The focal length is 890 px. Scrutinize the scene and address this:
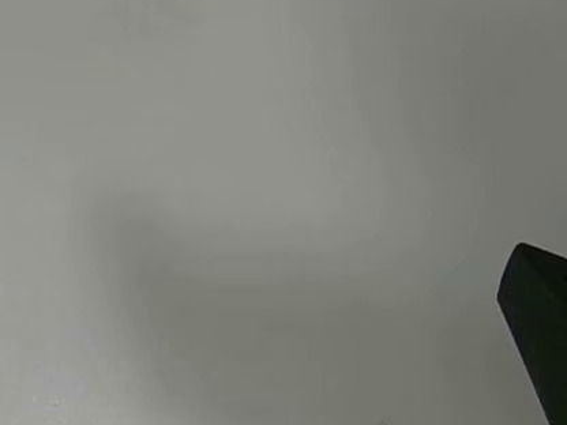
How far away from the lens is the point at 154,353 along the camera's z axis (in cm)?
23.4

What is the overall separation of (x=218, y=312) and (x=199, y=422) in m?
0.030

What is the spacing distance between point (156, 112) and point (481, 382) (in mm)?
110

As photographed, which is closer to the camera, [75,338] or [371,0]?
[75,338]

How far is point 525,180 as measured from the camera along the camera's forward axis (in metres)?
0.246

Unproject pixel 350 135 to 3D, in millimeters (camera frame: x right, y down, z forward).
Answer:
(16, -20, 247)

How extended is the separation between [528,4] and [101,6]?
0.368ft

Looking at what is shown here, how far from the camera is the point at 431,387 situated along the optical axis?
235 mm

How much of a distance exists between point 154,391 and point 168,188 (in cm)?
5.5

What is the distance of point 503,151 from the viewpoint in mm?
247

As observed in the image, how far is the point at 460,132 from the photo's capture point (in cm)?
24.8

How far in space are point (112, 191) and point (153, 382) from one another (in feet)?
0.175

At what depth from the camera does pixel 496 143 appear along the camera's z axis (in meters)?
0.247

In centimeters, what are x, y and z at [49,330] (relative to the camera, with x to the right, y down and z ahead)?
(-6.3, 3.2, 23.4)

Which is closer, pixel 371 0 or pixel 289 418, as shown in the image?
pixel 289 418

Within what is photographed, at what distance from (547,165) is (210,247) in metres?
0.087

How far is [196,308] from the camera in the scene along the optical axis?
0.776 feet

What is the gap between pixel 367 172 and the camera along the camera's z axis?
0.803 feet

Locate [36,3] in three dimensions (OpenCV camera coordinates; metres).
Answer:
(-0.070, -0.060, 0.251)

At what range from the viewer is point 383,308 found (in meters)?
0.238
